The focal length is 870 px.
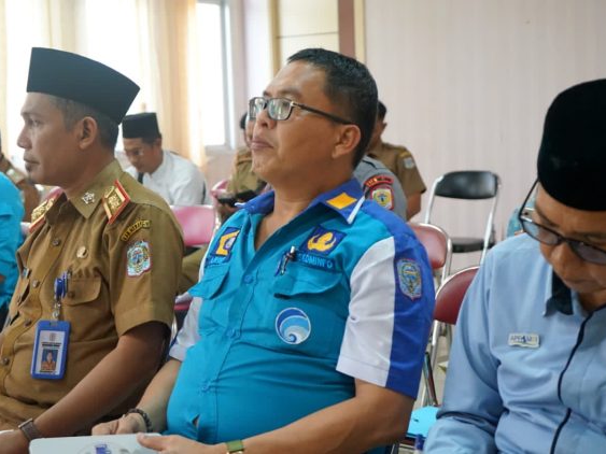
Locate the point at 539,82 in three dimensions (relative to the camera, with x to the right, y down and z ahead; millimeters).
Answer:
(1698, -1038, 6234)

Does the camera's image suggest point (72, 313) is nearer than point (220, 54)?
Yes

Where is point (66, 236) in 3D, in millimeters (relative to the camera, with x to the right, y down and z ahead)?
(-568, 22, 2102)

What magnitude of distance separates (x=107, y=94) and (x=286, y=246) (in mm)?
765

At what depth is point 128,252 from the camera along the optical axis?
1988 mm

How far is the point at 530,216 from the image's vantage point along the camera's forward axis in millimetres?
1225

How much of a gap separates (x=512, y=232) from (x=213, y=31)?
5.63m

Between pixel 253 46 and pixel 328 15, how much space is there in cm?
81

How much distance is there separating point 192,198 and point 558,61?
277cm

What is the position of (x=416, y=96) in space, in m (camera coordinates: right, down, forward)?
(0.89, -1.03, 6.84)

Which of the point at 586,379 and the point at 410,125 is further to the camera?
the point at 410,125

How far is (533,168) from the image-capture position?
6.36 m

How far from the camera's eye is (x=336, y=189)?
5.61ft

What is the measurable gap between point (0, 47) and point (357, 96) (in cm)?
476

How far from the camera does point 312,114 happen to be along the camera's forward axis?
170cm

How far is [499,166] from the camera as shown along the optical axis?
645cm

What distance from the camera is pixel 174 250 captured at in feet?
6.61

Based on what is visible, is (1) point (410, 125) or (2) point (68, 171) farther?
(1) point (410, 125)

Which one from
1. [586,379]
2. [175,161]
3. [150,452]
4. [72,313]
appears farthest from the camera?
[175,161]

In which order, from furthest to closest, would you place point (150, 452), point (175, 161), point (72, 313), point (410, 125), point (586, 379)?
point (410, 125) → point (175, 161) → point (72, 313) → point (150, 452) → point (586, 379)

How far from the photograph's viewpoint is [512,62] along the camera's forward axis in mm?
6334

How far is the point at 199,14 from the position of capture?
742 centimetres

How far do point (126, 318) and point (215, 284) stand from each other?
309mm
